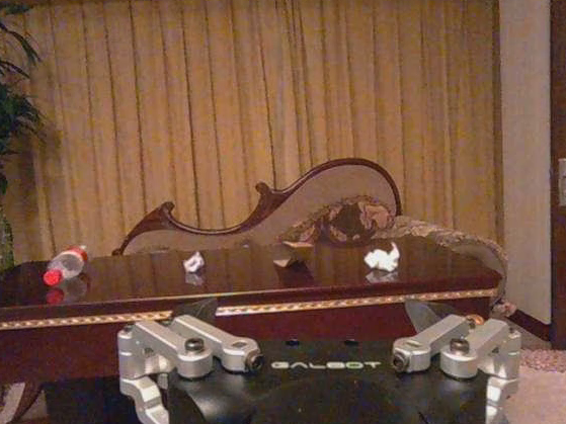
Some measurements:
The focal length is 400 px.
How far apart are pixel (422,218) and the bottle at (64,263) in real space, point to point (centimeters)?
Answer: 251.3 centimeters
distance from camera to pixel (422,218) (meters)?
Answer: 2.912 meters
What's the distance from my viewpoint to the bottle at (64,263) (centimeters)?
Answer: 93.9 centimeters
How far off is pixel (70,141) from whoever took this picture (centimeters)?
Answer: 281.0 centimeters
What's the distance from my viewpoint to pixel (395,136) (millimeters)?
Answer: 2844 millimeters
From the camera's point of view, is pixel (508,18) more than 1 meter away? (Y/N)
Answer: Y
